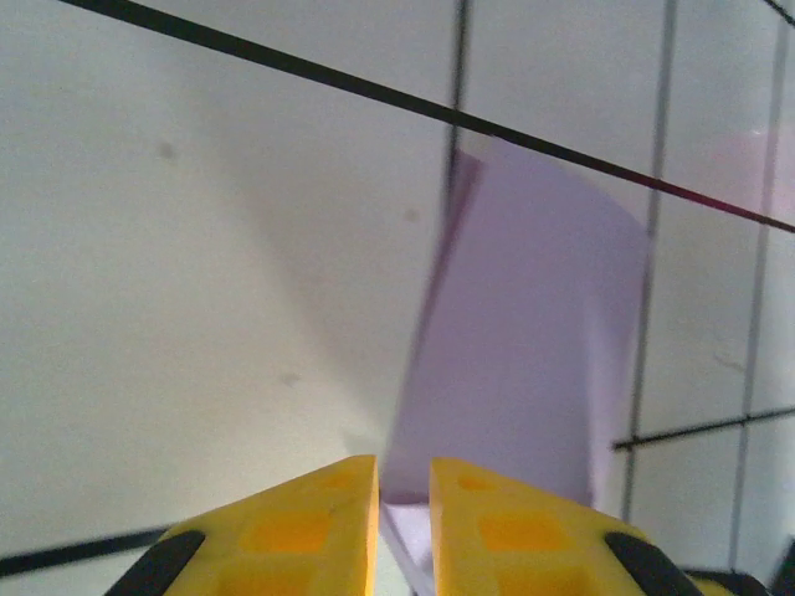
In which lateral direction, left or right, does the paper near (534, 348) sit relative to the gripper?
right

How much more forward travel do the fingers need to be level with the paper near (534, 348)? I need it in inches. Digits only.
2.5

